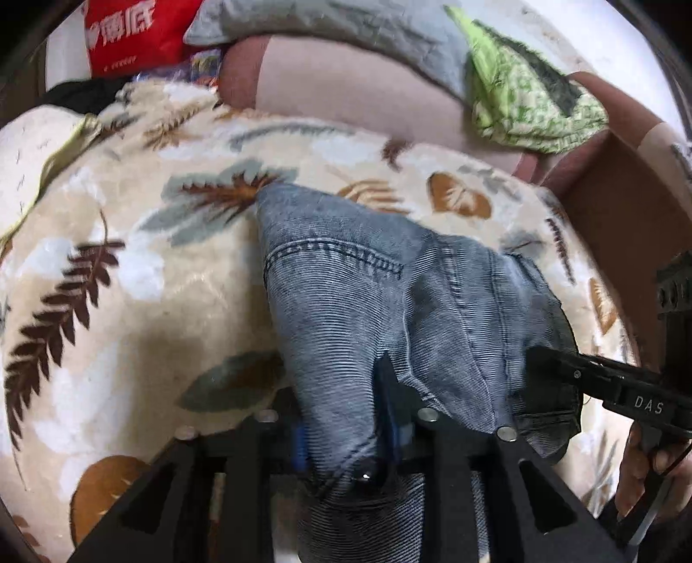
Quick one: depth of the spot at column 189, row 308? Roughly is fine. The depth is 15 cm.
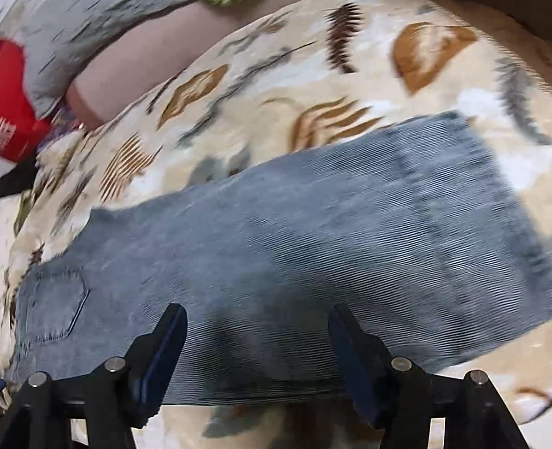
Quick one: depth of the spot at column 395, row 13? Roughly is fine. The depth is 30 cm.
